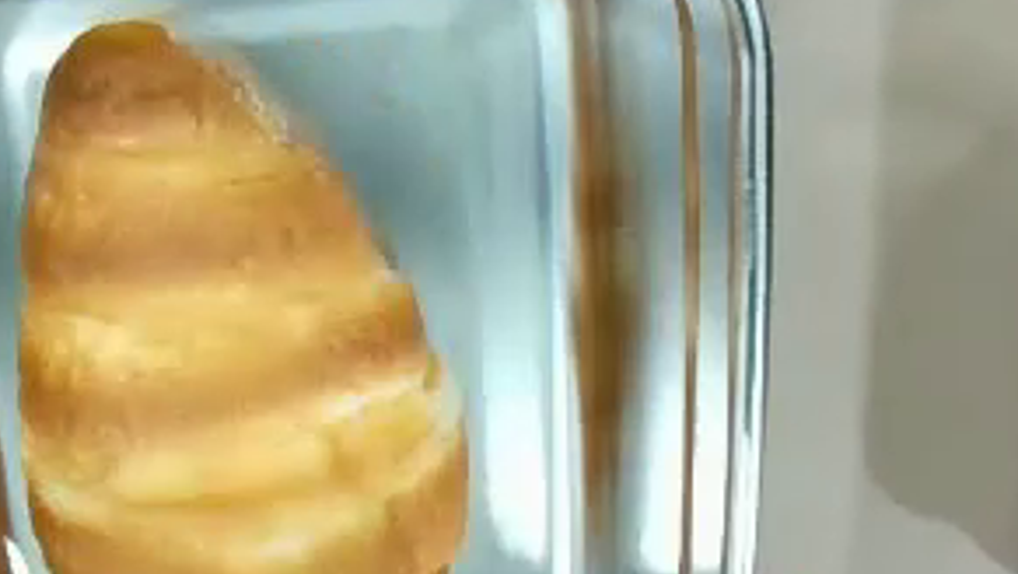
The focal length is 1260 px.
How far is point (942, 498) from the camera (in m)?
0.250
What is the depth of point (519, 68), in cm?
20.1
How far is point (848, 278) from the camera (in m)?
0.229
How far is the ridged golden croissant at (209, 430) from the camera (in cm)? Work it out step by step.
True size ~ 6.6 cm
Edge pixels: (22, 430), (463, 430)
Size in the image = 463 - 22 = 441 px
Distance from the camera = focal length * true size / size in the image = 1260 * 6.6 / 441 = 18.9 cm
